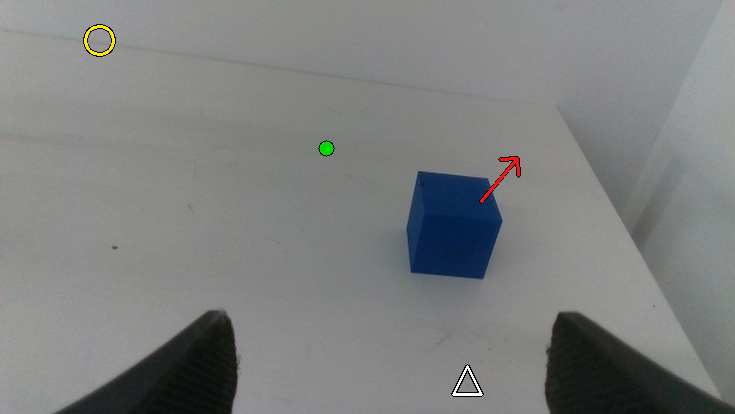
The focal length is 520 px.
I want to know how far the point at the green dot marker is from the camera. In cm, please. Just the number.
48.3
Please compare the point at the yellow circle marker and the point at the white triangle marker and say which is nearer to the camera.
point at the white triangle marker
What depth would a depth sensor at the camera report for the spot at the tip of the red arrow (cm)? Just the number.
52.0
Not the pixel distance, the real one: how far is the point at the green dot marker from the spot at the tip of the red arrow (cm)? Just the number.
19.1
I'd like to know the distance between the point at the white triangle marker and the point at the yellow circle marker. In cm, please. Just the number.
56.3
